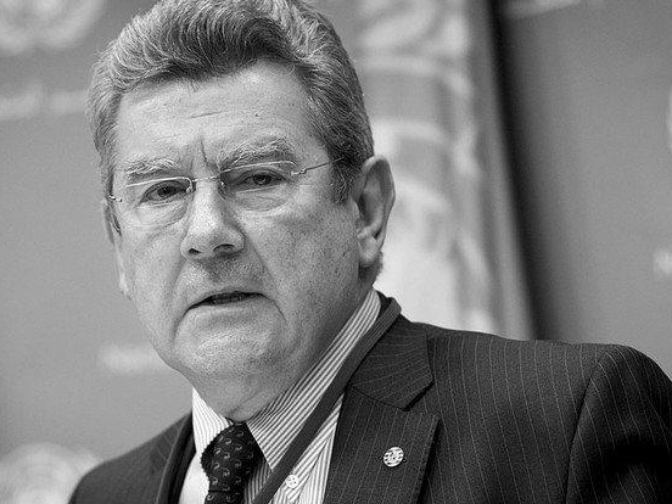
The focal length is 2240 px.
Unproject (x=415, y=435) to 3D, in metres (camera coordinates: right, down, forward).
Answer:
(0.16, 0.36, 4.46)

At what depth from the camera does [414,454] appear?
4381 millimetres

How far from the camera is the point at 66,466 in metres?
9.32

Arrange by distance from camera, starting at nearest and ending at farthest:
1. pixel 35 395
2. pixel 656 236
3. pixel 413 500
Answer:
pixel 413 500, pixel 656 236, pixel 35 395

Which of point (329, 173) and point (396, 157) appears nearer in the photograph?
point (329, 173)

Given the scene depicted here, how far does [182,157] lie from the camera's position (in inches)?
186

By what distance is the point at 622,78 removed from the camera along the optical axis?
813 cm

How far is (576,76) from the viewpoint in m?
8.36

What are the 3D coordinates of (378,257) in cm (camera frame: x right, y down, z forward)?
(10, 1, 514)

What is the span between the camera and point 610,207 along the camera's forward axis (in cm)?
810

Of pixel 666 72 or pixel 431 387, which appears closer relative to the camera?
pixel 431 387

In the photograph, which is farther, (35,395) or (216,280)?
(35,395)

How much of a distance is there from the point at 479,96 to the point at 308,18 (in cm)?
331

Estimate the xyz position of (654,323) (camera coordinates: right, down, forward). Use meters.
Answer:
(1.12, 0.25, 7.87)

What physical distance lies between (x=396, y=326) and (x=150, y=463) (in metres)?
0.91

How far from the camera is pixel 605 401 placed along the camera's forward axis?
4.18 m

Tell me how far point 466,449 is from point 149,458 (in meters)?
1.61

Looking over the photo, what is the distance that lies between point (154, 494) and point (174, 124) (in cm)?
107

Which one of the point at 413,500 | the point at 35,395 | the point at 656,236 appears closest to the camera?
the point at 413,500

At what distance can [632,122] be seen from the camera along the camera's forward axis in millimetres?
8058

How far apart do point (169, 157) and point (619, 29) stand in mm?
3742

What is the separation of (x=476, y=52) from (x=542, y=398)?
422 centimetres

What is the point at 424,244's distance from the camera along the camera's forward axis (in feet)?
27.1
